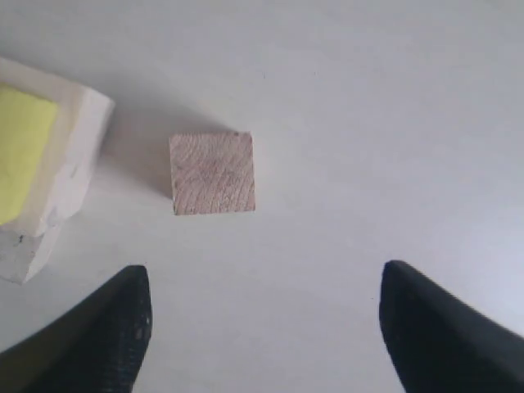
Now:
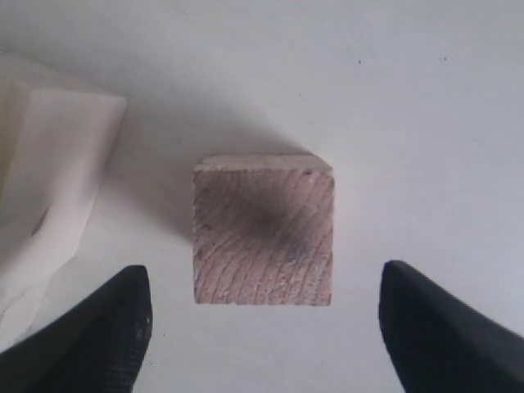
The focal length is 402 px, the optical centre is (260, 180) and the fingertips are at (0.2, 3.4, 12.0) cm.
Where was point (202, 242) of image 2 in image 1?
[177, 177]
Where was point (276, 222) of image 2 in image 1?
[220, 163]
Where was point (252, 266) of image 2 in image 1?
[208, 190]
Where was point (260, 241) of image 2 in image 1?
[212, 175]
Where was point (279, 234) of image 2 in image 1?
[222, 170]
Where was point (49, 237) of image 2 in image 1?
[73, 187]
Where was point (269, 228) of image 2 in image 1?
[216, 167]
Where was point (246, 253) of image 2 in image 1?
[203, 182]
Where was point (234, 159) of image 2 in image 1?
[192, 130]
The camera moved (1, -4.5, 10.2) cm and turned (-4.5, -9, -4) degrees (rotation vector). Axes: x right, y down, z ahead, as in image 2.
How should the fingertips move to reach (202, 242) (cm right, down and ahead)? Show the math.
Same point in image 1: (177, 177)
Lens distortion: small
Without the rotation = (177, 177) rotated by (4.5, 9, 4) degrees = (243, 142)
Parallax in y = 142 − 242 = -100 px
Pixels from centre = 142 − 180 = -38 px
Depth = (focal length × move down − pixels from centre × move ahead) / parallax = (402 × (-4.5) − (-38) × 10.2) / (-100) = (-1809 − (-387.6)) / (-100) = -1421.4 / (-100) = 14.2 cm
Right of the camera = (x − centre x) × depth / focal length = (202 − 260) × 14.2 / 402 = -2.0 cm
Down from the camera = (y − centre y) × depth / focal length = (242 − 180) × 14.2 / 402 = 2.2 cm
Offset = (right, down, depth) − fingertips = (-2.0, 2.2, 14.2) − (0.2, 3.4, 12.0) = (-2.2, -1.2, 2.2) cm
Between the fingers? no
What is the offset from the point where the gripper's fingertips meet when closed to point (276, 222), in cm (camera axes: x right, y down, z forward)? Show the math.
Same point in image 1: (220, 163)
Lens distortion: small
Without the rotation = (220, 163) rotated by (4.5, 9, 4) degrees = (286, 131)
Parallax in y = 131 − 222 = -91 px
Pixels from centre = 131 − 180 = -49 px
Depth = (focal length × move down − pixels from centre × move ahead) / parallax = (402 × (-4.5) − (-49) × 10.2) / (-91) = (-1809 − (-499.8)) / (-91) = -1309.2 / (-91) = 14.4 cm
Right of the camera = (x − centre x) × depth / focal length = (276 − 260) × 14.4 / 402 = 0.6 cm
Down from the camera = (y − centre y) × depth / focal length = (222 − 180) × 14.4 / 402 = 1.5 cm
Offset = (right, down, depth) − fingertips = (0.6, 1.5, 14.4) − (0.2, 3.4, 12.0) = (0.4, -1.9, 2.4) cm
Between the fingers? no
